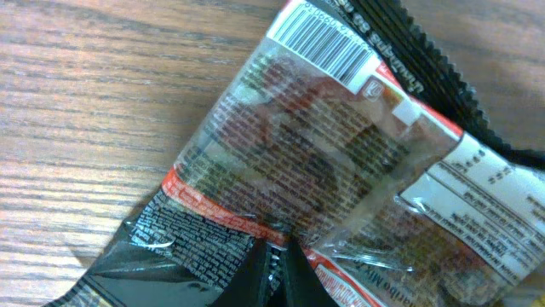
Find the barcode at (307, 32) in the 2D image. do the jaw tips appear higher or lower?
lower
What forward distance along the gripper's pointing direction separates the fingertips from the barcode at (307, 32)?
about 1.3 cm
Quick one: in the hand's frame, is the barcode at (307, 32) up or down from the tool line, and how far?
up: 6.9 cm
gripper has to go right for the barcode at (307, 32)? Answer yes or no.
yes
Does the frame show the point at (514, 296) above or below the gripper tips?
below
